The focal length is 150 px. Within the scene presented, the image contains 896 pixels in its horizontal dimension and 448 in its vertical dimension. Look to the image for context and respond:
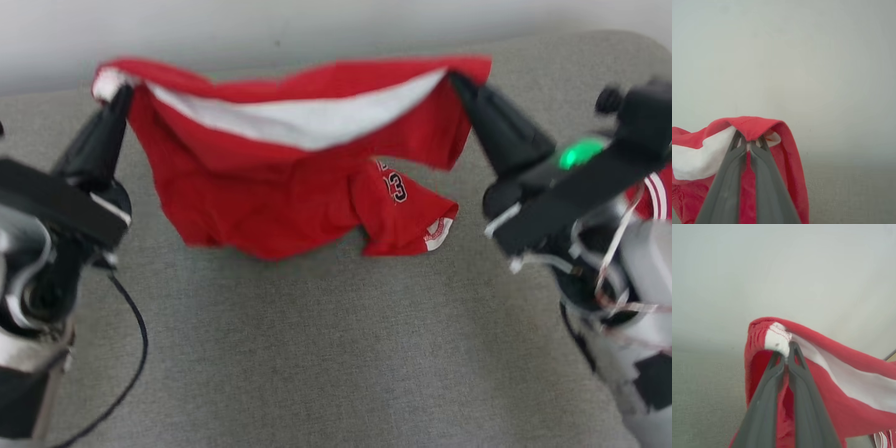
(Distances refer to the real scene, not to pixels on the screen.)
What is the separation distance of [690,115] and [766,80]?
0.450 metres

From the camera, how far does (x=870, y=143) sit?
0.507 meters

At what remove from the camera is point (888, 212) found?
27.9cm

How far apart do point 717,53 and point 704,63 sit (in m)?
0.077

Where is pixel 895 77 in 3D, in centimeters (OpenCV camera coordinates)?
(27.0, -8.3, 42.9)

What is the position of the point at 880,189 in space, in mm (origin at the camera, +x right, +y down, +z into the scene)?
(194, 156, 330)

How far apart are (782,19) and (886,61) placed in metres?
0.283

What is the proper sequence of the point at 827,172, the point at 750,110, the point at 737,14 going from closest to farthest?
the point at 827,172 < the point at 737,14 < the point at 750,110

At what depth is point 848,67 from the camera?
0.447 metres

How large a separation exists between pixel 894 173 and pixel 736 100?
50.8cm

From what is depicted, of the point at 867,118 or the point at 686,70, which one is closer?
the point at 867,118

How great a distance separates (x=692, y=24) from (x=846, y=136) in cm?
64.5

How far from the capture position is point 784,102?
0.531m

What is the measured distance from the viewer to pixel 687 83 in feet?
2.011

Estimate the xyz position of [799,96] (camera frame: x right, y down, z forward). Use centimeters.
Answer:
(4.8, -4.8, 51.1)

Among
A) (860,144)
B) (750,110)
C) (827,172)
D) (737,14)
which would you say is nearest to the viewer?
(827,172)

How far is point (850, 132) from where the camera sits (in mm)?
512

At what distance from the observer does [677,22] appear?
515 mm

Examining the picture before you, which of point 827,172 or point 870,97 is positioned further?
point 870,97

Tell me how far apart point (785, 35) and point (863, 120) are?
0.330 metres

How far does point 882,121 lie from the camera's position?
0.476 meters

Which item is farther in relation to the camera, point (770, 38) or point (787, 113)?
point (787, 113)

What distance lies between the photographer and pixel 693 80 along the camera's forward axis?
60.1 centimetres
